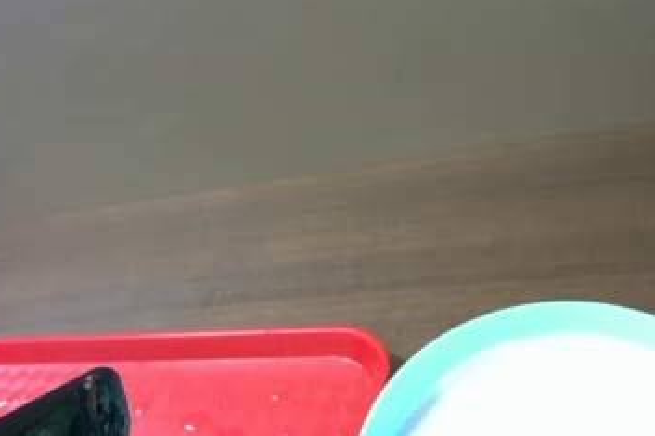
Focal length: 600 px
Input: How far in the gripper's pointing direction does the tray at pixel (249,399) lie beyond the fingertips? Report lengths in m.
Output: About 0.210 meters, forward only.
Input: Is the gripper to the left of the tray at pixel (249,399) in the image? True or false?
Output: False.
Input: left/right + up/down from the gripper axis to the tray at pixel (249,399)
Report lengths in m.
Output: Shift 0.105 meters to the left and 0.209 meters down.
